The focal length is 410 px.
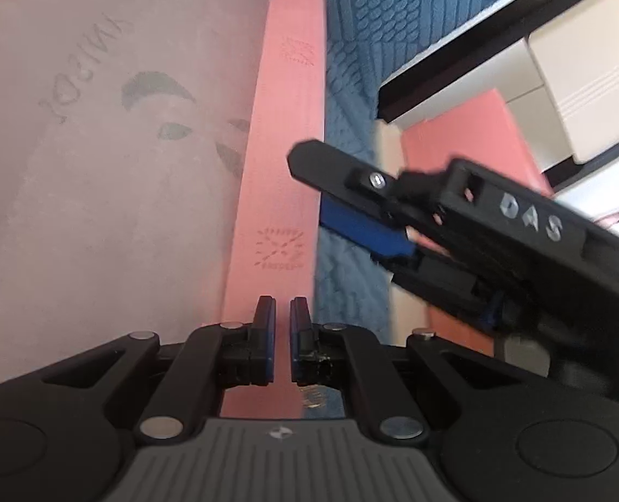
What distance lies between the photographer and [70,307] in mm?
131

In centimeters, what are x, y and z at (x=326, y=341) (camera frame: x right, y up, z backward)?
(0.5, -2.5, -11.1)

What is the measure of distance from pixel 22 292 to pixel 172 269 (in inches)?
2.64

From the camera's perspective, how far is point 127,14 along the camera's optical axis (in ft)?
0.604

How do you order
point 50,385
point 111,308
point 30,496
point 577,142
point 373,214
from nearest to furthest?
point 30,496, point 50,385, point 111,308, point 373,214, point 577,142

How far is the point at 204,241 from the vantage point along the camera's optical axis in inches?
7.31

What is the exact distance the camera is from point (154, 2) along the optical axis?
20.1 centimetres

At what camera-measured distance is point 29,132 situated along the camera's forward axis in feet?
0.437

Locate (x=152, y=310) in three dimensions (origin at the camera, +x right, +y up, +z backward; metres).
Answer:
(-0.064, -0.026, -0.158)

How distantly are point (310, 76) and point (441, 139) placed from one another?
0.743 feet

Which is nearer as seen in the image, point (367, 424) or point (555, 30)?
point (367, 424)

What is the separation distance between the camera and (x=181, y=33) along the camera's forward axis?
212mm

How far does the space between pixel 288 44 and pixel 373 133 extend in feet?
0.561

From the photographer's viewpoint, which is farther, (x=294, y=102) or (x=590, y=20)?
(x=590, y=20)

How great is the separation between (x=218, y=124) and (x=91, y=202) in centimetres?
9.2

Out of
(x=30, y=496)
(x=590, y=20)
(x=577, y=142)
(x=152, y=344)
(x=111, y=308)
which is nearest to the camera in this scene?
(x=30, y=496)

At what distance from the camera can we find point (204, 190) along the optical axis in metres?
0.194

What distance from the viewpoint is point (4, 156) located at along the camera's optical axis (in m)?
0.123

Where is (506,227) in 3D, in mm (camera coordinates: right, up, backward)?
(58, 6, -109)

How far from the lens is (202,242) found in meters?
0.185

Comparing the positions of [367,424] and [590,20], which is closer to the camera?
[367,424]

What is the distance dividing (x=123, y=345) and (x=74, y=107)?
0.123 metres

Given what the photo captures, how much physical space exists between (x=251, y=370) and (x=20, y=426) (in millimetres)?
58
